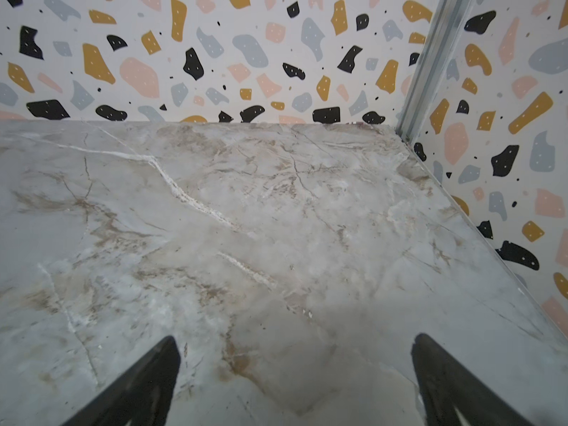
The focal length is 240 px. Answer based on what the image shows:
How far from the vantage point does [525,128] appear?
0.281 m

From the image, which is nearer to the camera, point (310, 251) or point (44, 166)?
point (310, 251)

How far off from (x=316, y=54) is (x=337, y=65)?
4.3 centimetres

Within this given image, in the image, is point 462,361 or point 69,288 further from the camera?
point 69,288

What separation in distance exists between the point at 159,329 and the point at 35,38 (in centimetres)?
46.5

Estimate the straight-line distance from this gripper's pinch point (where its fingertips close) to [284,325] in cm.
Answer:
10.9

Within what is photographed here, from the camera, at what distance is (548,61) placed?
257 millimetres

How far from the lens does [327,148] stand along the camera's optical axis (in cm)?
39.4

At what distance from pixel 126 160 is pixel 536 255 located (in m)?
0.544

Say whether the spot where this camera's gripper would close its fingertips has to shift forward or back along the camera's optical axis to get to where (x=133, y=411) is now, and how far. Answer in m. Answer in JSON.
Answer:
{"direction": "back", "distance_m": 0.023}

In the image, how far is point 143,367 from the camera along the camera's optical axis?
0.078 metres

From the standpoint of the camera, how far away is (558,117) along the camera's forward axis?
0.817ft

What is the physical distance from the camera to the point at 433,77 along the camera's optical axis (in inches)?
16.23

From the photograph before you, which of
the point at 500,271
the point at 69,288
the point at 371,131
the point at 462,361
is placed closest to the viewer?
the point at 462,361

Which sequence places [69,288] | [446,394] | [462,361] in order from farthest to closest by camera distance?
[69,288] > [462,361] > [446,394]

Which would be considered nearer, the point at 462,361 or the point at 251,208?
the point at 462,361

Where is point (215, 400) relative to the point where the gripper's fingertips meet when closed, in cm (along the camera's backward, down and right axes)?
(-6.9, 6.8, -5.0)

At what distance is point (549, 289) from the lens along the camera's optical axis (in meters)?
0.258

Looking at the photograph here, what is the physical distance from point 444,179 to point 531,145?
138 mm

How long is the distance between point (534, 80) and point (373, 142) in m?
0.207

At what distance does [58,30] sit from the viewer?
1.219 ft

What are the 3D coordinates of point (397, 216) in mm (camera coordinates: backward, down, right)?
(-289, 4, 142)

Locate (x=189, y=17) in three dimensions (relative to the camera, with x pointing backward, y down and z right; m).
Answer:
(-0.368, -0.278, -0.142)

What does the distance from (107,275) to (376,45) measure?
1.600 feet

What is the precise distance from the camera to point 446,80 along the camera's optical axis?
15.80 inches

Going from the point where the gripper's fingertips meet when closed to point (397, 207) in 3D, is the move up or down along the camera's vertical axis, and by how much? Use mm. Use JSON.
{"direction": "up", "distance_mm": 56}

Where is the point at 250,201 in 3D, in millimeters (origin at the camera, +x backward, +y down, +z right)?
(-298, -13, -41)
